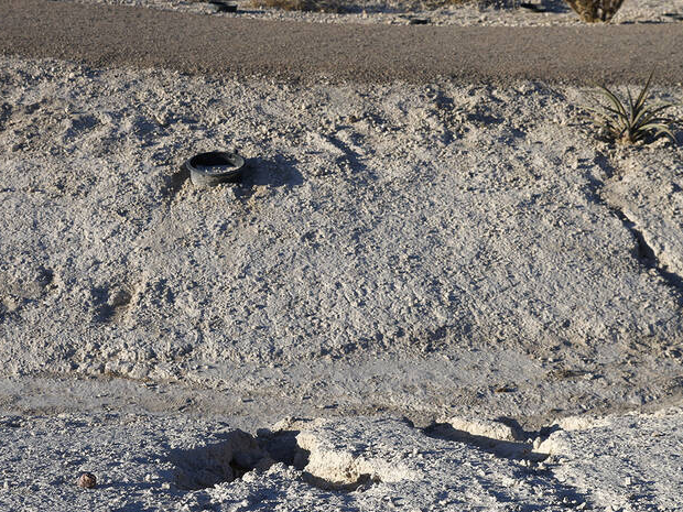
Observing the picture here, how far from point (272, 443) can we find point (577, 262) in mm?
3421

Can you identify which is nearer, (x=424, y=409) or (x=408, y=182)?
(x=424, y=409)

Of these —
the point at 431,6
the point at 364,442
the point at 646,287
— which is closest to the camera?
the point at 364,442

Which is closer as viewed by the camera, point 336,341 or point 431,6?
point 336,341

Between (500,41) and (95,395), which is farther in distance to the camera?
(500,41)

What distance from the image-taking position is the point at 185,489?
17.2ft

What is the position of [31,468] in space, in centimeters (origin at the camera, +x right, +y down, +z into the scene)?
(-155, 106, 528)

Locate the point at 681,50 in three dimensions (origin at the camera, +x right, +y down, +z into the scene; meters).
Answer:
(3.91, -2.37, 11.97)

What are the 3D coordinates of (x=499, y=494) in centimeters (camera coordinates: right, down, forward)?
(74, 112, 492)

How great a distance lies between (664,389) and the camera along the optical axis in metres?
7.27

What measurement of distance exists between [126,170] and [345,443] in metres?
4.33

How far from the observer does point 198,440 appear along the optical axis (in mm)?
5848

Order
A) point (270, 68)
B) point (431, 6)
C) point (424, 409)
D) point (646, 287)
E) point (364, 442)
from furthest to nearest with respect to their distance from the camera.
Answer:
1. point (431, 6)
2. point (270, 68)
3. point (646, 287)
4. point (424, 409)
5. point (364, 442)

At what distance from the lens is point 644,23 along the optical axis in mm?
13838

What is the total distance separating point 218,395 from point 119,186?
2.65 meters

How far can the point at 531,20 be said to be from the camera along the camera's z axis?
51.2 feet

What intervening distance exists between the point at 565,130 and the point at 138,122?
4024 millimetres

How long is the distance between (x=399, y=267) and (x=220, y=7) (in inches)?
318

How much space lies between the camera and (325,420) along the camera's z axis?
6.30 m

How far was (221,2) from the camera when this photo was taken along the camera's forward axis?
15.6 m

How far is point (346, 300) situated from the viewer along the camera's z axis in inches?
316

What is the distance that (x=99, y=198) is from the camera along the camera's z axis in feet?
29.1

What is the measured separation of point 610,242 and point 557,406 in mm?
2129
